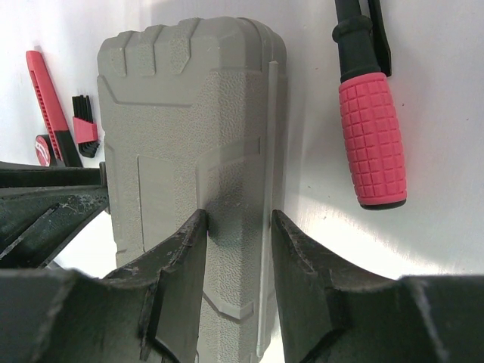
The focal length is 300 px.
### Suppose the robot is aiming for the red disc at (x=42, y=153) but is positioned above the screwdriver at (x=372, y=134) by mistake. To fix this, should it move right or left?
a) right
b) left
b)

### Always grabbing the rightmost remaining item in view, which of the red disc at (x=42, y=153) or the screwdriver at (x=372, y=134) gets picked second?
a) the screwdriver
b) the red disc
b)

